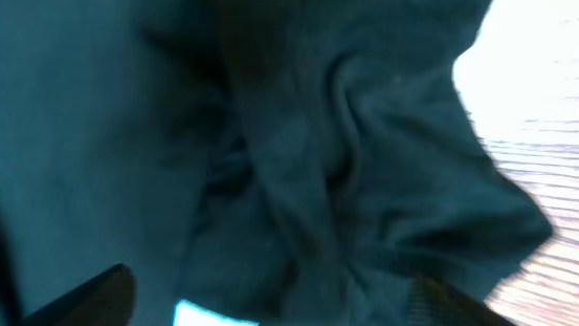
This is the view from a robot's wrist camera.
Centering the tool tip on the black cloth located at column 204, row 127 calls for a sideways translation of 3.5 centimeters to the left.
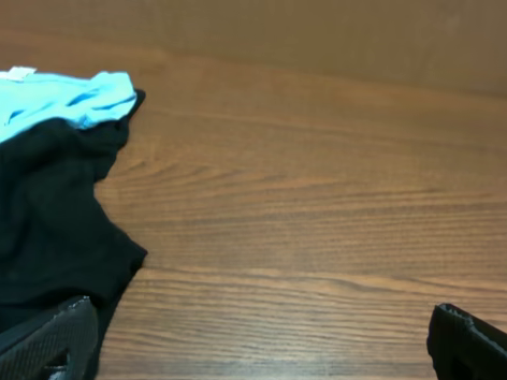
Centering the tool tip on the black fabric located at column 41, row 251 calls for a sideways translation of 16.3 centimeters to the left.
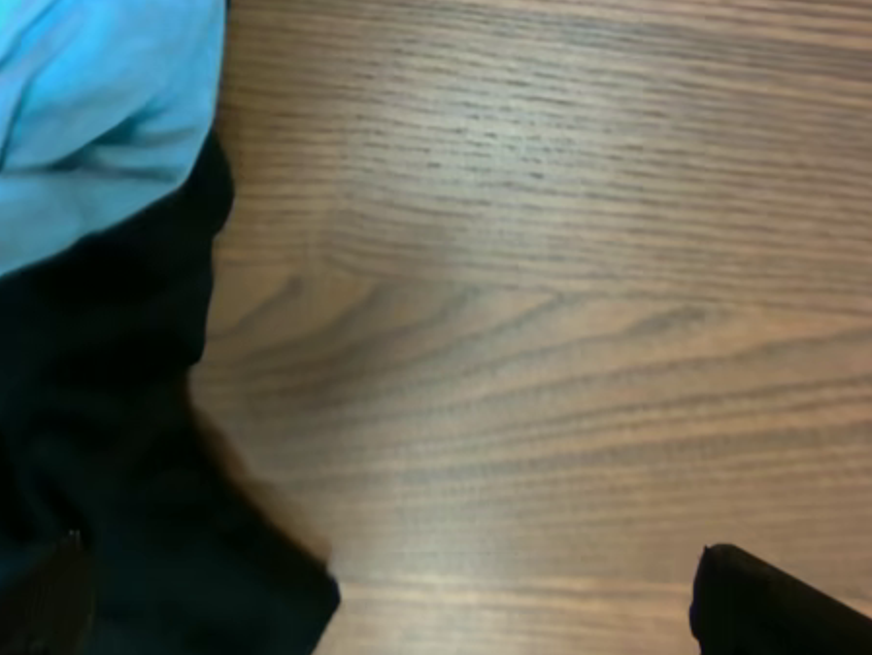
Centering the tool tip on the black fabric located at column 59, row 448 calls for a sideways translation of 11.0 centimeters to the left.
